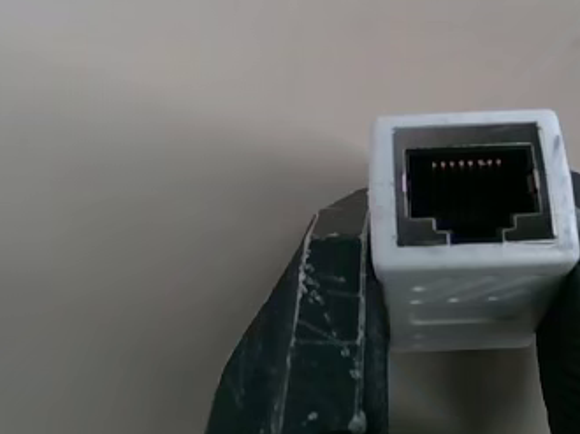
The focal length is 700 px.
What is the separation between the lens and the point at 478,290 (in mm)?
75

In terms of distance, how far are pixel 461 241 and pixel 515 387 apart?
2.6 cm

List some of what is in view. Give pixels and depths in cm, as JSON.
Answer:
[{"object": "white coupler", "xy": [470, 192], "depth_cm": 7.8}]

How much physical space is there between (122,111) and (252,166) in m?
0.024

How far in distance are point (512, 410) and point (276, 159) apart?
4.9 centimetres

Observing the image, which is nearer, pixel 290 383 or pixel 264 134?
pixel 290 383

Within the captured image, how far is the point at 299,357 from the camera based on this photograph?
0.064 meters

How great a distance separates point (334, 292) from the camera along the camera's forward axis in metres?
0.069

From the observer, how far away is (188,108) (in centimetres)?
11.3

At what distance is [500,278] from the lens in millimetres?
72

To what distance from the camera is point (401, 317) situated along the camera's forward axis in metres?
0.081

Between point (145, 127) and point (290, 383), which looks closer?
point (290, 383)

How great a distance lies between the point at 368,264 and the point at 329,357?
0.013 meters

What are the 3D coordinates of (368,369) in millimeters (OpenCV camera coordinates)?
(7, 14, 64)

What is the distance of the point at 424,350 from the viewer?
89 mm

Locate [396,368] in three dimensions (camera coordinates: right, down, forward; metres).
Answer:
(0.014, 0.020, 0.091)

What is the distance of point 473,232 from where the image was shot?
7.6cm
